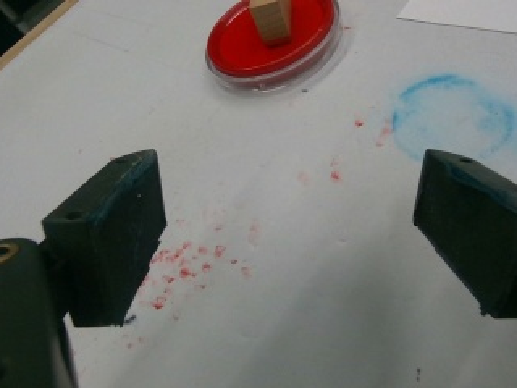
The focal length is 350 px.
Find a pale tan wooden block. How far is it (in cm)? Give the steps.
Pixel: (275, 31)
Opposite edges: (256, 22), (290, 22)
Size in the image = 290 − 256 = 34 px
Actual size ≈ 1.7 cm
Distance = focal length × actual size ÷ size in the image = 350 × 1.7 ÷ 34 = 17.5 cm
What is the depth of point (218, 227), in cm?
15.7
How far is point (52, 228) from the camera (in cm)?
7.0
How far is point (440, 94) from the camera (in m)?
0.15
